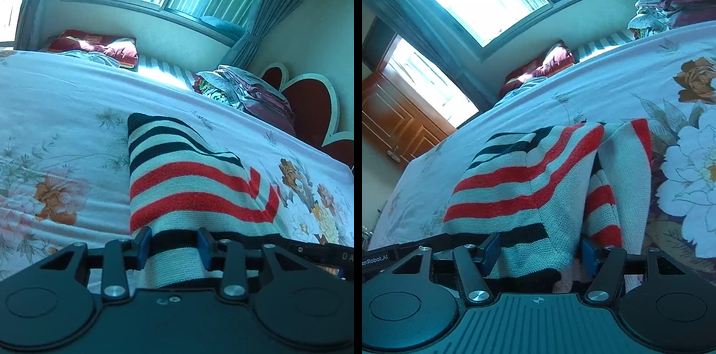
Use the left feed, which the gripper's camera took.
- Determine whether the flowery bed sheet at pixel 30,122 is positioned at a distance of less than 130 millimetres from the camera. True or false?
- false
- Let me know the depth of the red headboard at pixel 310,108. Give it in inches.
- It's roughly 48.9 inches from the lens.
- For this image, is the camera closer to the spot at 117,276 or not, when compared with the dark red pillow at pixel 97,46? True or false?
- true
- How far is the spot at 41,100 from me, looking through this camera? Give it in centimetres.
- 25.8 centimetres or so.
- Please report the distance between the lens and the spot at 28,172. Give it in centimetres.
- The depth is 18.7 centimetres.
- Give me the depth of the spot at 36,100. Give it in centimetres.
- The depth is 25.4 centimetres.
